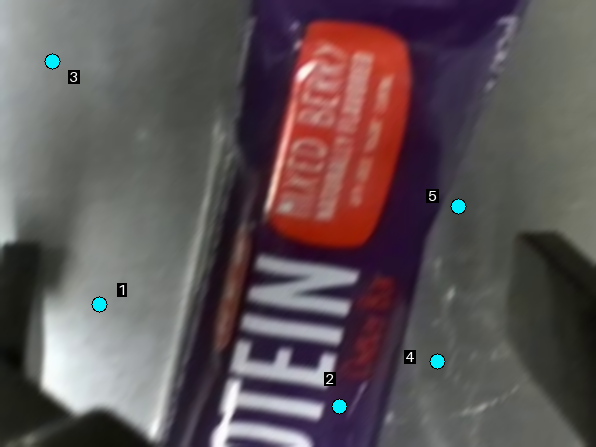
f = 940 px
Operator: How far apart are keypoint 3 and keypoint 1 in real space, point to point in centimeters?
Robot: 4.6
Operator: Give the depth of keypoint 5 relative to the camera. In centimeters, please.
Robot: 18.3
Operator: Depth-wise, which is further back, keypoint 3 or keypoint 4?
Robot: keypoint 4
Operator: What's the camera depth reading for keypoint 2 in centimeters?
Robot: 16.6
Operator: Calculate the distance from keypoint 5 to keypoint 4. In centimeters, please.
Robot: 3.1
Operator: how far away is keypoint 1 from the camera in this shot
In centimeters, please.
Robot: 17.3
